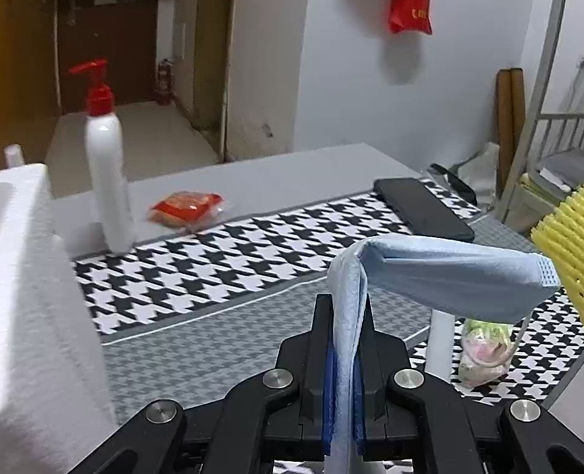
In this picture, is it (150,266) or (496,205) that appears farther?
(496,205)

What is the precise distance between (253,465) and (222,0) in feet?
9.39

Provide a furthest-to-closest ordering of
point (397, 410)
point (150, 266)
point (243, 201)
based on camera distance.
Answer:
point (243, 201) > point (150, 266) > point (397, 410)

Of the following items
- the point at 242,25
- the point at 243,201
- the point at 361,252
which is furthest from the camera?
the point at 242,25

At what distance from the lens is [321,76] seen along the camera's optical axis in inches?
54.38

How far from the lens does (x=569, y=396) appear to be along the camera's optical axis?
0.797 feet

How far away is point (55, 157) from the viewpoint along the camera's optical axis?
2335mm

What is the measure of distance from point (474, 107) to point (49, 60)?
10.843ft

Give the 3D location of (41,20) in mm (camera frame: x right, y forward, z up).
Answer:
(-1974, 2020, 1545)

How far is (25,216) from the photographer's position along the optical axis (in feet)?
0.49

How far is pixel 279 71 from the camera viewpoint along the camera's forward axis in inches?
57.95

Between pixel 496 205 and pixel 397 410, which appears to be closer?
pixel 397 410

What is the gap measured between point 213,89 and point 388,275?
9.370ft

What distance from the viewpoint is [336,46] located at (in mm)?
1332

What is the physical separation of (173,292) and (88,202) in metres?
0.22

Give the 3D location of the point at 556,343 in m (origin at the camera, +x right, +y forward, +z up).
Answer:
(0.257, 0.296, -0.113)

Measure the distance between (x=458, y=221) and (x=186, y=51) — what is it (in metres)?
2.99

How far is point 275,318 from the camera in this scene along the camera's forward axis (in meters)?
0.33

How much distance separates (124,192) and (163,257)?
0.261 ft

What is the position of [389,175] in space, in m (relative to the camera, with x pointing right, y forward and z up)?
(0.158, 0.592, 0.100)

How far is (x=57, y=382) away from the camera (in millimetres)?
127

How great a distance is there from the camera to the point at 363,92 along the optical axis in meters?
1.51

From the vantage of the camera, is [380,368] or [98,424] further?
[98,424]
